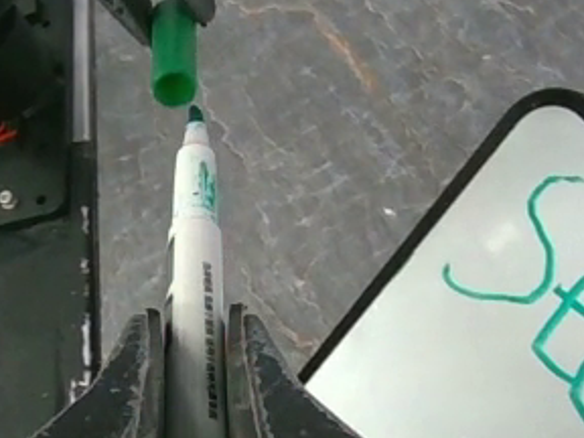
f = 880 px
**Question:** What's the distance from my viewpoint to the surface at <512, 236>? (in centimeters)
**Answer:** around 29.2 centimeters

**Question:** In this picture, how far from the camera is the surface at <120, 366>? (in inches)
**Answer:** around 4.5 inches

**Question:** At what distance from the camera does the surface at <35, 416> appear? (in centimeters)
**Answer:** around 44.2 centimeters

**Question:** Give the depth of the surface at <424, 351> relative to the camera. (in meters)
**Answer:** around 0.316 meters

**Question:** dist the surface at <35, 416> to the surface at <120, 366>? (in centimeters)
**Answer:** around 35.6 centimeters

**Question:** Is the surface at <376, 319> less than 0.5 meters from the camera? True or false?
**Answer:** true

